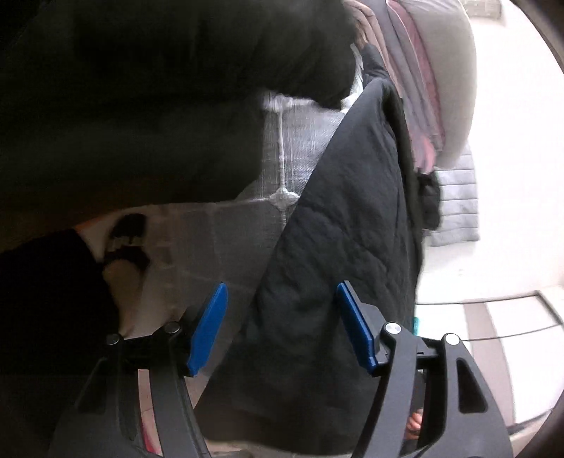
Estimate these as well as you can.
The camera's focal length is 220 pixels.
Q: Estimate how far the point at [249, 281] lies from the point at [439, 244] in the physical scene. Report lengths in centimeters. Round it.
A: 218
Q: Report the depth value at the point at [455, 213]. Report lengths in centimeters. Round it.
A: 157
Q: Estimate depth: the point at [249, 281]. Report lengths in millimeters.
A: 167
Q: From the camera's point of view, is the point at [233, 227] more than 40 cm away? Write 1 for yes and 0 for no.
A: 0
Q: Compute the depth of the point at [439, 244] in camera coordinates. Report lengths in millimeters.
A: 1682
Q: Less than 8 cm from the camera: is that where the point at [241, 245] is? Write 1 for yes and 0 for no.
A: 0
